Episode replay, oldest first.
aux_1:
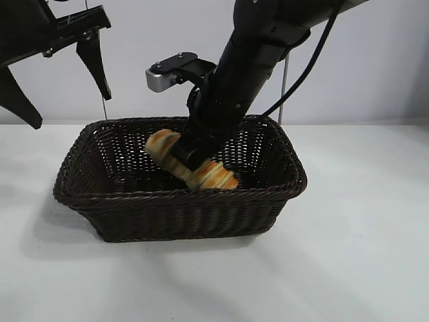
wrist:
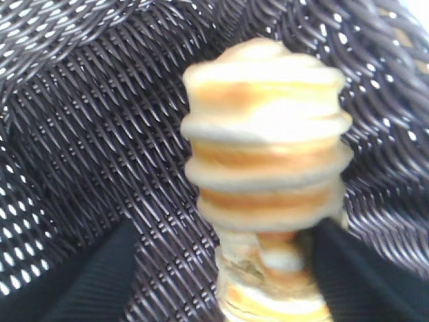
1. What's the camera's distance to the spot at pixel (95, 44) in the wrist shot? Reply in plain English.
Roughly 21.5 cm from the viewpoint.
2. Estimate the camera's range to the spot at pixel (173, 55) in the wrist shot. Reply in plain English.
Maybe 22.1 cm.
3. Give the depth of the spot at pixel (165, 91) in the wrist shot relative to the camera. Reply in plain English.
Estimated at 21.8 cm.
